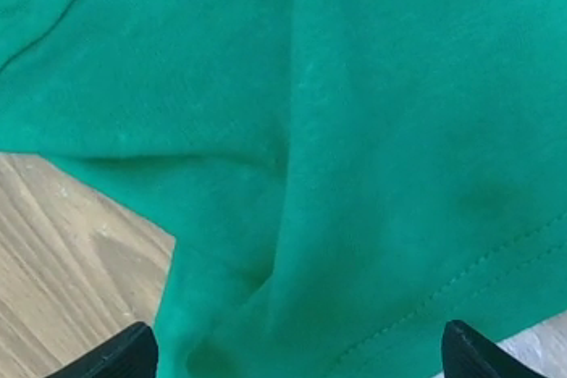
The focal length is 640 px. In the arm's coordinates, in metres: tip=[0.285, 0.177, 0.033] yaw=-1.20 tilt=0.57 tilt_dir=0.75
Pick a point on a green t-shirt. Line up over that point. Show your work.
Green t-shirt: pixel (407, 96)
Going straight down, the gripper lands at: (308, 313)
Offset right in the picture ≈ 0.023 m
Offset up in the picture ≈ 0.054 m
Picture right, in the arm's axes = (cos(yaw), sin(yaw)) = (cos(-1.20), sin(-1.20)) = (0.362, -0.932)
Picture up, in the arm's axes = (-sin(yaw), cos(yaw)) = (0.932, 0.362)
Move = offset right × picture right + offset up × picture up = 0.023 × (0.362, -0.932) + 0.054 × (0.932, 0.362) = (0.059, -0.002) m
Goal = tip + move = (0.285, 0.177) + (0.059, -0.002) = (0.344, 0.175) m
Distance to move = √(0.059² + (-0.002)²) = 0.059 m
Lined up to begin with (within 0.02 m)? 0.059 ≥ 0.02, so no
